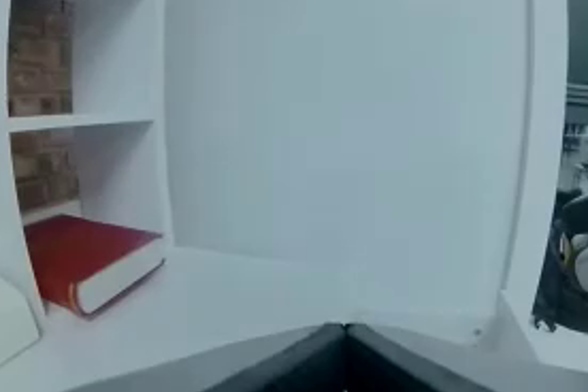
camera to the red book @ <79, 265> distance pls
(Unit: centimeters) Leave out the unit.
35.1
